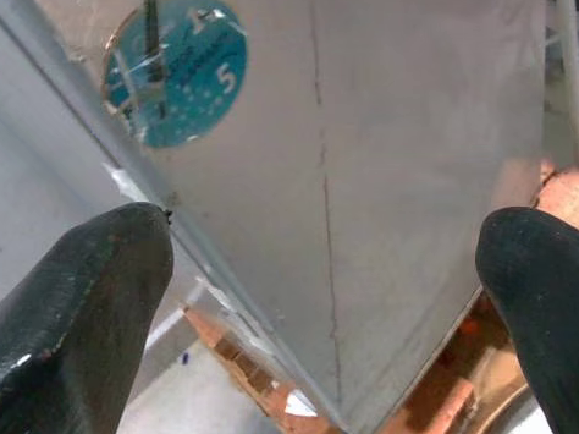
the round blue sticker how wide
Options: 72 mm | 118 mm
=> 72 mm
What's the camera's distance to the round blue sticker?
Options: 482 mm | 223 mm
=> 223 mm
